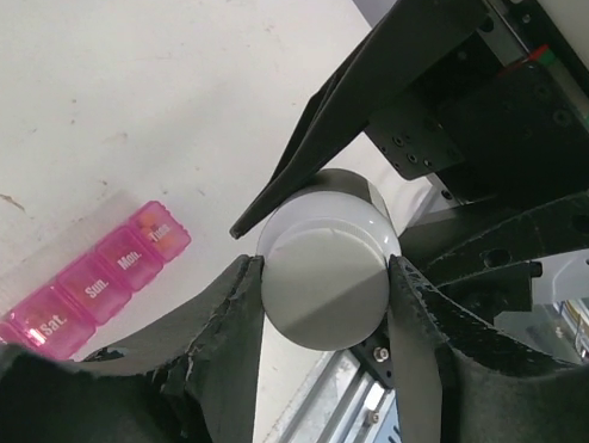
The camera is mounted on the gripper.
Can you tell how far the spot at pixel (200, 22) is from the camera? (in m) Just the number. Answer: 0.429
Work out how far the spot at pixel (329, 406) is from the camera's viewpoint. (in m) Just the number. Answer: 0.390
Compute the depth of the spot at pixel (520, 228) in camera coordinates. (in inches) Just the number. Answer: 6.0
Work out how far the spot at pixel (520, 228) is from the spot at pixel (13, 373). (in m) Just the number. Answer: 0.152
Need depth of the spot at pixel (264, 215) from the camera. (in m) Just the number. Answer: 0.185
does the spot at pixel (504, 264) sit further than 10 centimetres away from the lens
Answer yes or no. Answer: yes
